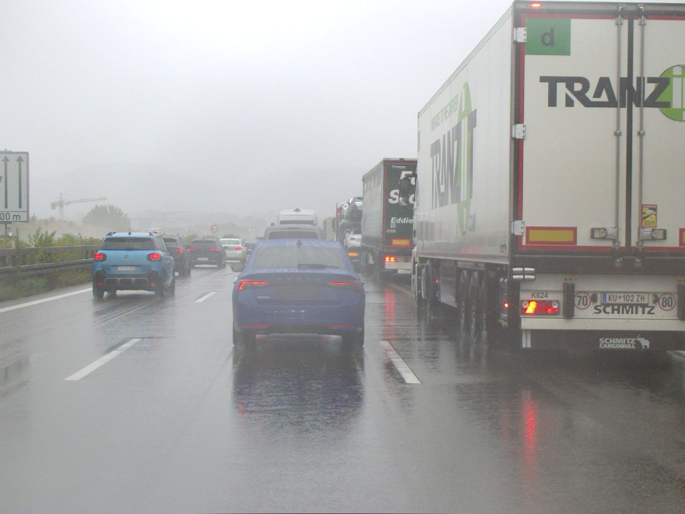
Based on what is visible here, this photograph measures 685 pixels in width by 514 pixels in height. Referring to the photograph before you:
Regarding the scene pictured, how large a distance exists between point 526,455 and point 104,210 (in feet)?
90.7

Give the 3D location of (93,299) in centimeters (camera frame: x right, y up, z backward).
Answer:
(-712, -121, -4184)

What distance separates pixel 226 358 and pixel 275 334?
2.29 feet

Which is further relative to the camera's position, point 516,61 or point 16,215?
point 16,215

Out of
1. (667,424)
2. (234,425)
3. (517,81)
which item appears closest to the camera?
(517,81)

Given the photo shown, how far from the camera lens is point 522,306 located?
16052 mm

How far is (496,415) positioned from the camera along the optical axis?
52.4ft

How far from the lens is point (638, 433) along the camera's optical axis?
4006cm

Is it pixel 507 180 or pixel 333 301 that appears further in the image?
pixel 333 301

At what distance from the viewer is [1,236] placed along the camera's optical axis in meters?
34.6

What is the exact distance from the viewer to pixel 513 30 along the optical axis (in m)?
15.9

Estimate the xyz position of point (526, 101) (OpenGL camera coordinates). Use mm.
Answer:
(1994, 1672, -15909)

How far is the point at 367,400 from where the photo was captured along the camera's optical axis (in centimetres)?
1850

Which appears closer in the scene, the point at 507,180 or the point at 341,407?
the point at 507,180

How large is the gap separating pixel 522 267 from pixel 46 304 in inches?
1093

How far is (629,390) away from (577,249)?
82.3 ft

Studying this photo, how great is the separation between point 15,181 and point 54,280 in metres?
3.47

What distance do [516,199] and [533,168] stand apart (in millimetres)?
422

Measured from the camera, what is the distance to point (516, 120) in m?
15.9

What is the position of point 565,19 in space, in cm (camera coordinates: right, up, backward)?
(240, 254, -1585)

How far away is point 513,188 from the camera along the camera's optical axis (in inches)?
630

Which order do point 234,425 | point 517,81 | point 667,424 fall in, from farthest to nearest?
point 667,424
point 234,425
point 517,81

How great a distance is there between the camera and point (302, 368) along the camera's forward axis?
18466 millimetres
